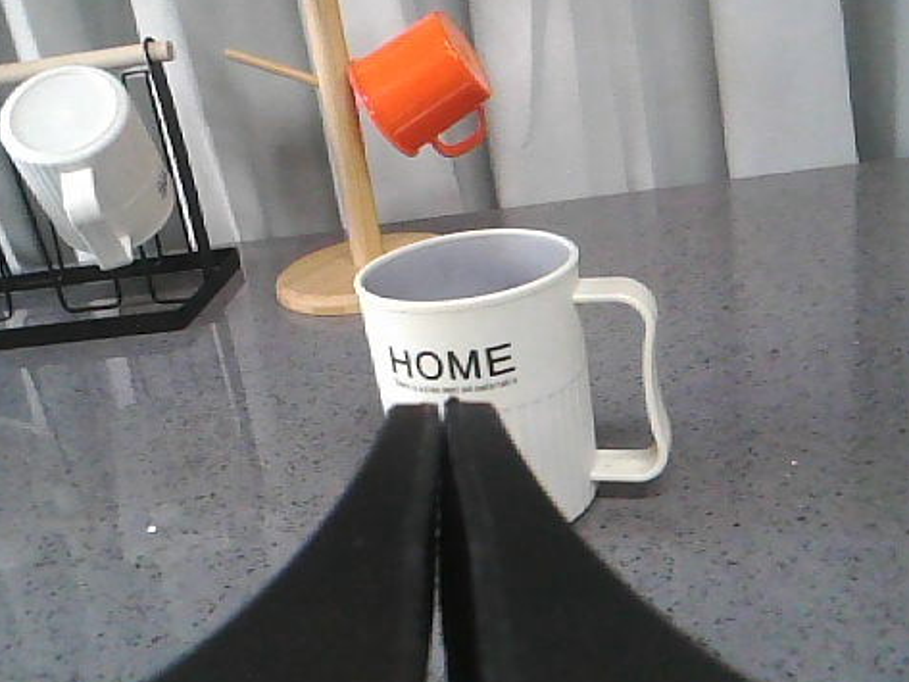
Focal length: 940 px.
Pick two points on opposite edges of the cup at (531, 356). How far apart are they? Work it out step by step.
Real size ≈ 13.0 cm
Endpoints: (374, 261), (669, 441)
Size in pixels = √((669 − 374)² + (441 − 261)²) = 346 px
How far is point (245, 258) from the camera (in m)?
0.761
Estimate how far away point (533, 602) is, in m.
0.071
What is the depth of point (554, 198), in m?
0.776
